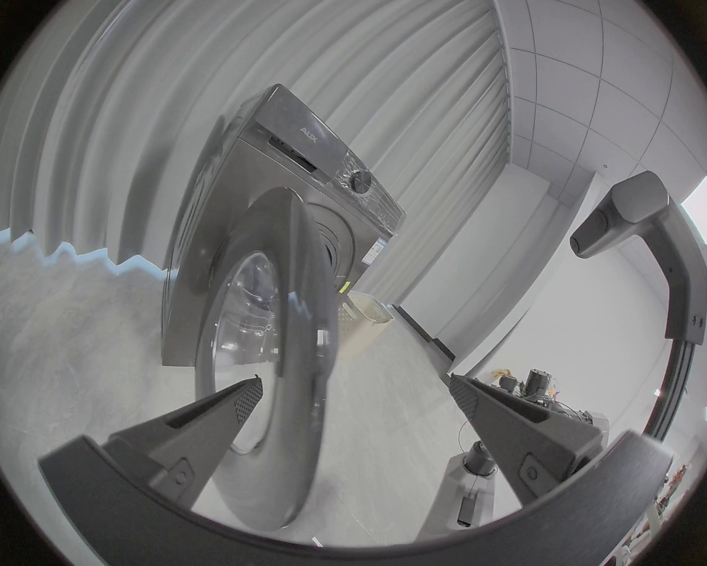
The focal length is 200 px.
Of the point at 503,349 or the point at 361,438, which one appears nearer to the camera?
the point at 361,438

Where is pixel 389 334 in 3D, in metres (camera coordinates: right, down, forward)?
(0.379, 0.539, 2.012)

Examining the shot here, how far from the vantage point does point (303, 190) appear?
1.371ft

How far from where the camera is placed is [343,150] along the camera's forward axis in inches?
15.91

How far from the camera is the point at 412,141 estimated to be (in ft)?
3.750

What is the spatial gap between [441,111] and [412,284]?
2.170 metres

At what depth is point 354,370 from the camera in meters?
1.183

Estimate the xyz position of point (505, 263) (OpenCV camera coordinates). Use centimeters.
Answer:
(202.5, -25.7, 225.1)

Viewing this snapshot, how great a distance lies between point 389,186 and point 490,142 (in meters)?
1.646

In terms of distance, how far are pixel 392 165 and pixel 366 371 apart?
1.380 meters

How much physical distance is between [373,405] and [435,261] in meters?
2.226

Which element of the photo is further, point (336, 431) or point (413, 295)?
point (413, 295)

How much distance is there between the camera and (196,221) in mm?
322

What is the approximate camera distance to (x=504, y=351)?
5.502ft

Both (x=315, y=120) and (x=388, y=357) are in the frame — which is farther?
(x=388, y=357)

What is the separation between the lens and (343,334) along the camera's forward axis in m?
1.105

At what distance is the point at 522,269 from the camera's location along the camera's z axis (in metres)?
2.122

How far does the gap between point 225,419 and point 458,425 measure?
192.8 centimetres

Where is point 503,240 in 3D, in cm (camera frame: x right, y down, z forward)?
(203.9, -57.4, 227.7)

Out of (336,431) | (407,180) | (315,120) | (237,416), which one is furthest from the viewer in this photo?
(407,180)

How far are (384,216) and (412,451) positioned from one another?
3.852 ft

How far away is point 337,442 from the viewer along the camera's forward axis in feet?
2.260

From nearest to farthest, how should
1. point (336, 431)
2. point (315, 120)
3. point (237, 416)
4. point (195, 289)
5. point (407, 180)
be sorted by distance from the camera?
point (237, 416), point (315, 120), point (195, 289), point (336, 431), point (407, 180)
